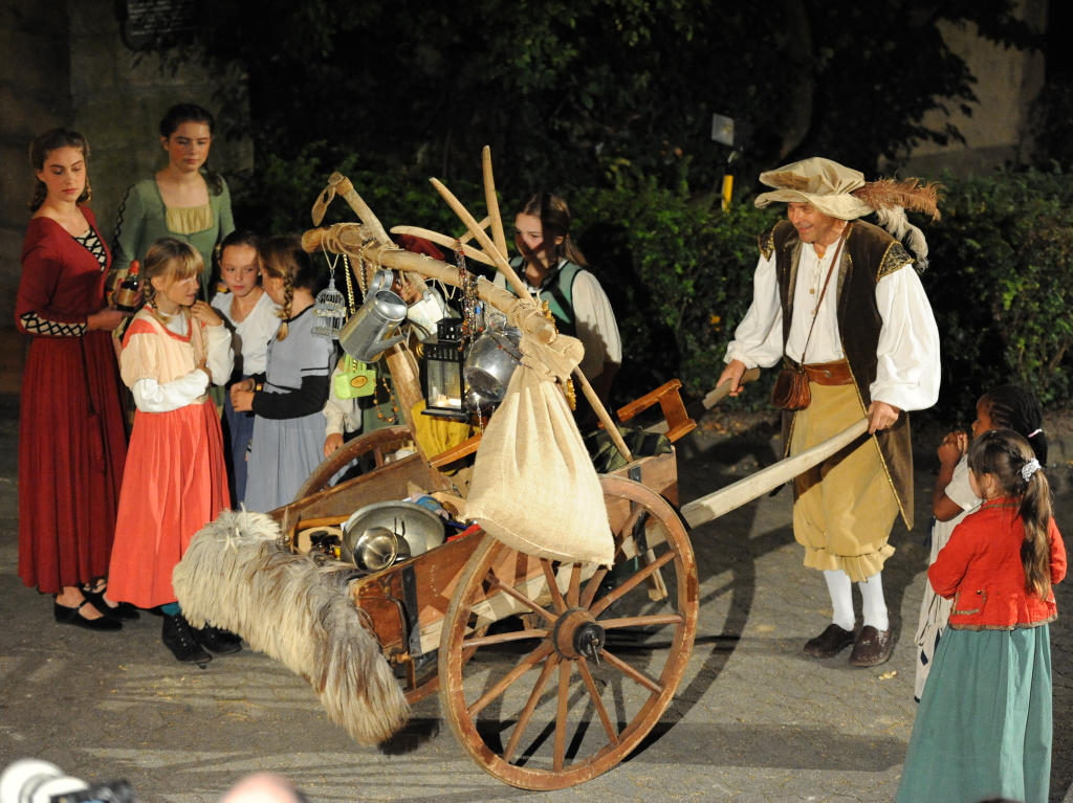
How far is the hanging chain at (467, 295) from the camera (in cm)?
735.9
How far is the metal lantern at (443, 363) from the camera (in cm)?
809.4
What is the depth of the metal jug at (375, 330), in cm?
766.4
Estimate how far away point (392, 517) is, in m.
7.914
